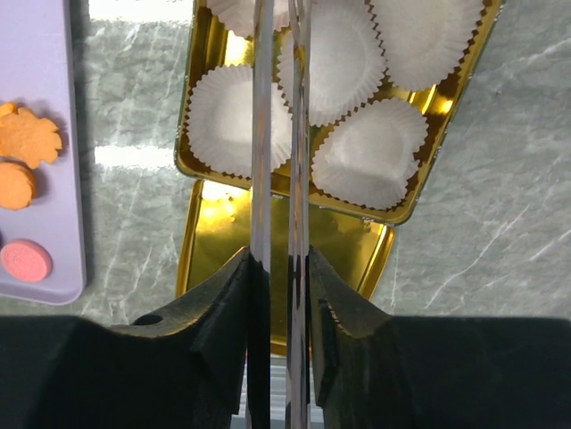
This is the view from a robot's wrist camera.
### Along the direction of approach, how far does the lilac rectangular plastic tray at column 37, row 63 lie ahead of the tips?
In the pointing direction, the distance still to close between the jaws and the lilac rectangular plastic tray at column 37, row 63 is 6.6 inches.

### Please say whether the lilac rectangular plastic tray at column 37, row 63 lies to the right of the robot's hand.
No.

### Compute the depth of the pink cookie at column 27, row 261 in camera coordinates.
The image puts the pink cookie at column 27, row 261 at a depth of 13.0 inches.

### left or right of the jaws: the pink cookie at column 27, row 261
Relative to the end effector, the pink cookie at column 27, row 261 falls on the left.

